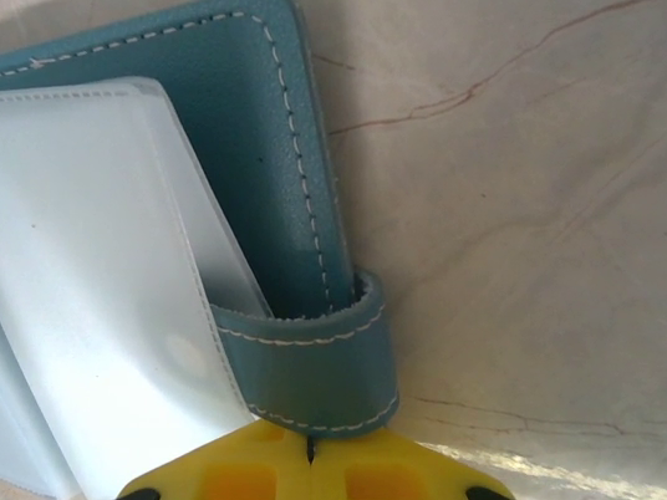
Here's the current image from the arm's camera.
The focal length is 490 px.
In this image, the depth of the strap at (321, 367) is roughly 7.0 cm.
Along the camera's viewing axis, point (181, 422) is 9.1 cm out.
The z-distance from the camera to point (56, 338) is 9.2 cm.
Point (120, 473) is farther from the camera than point (337, 498) by 4.4 cm.
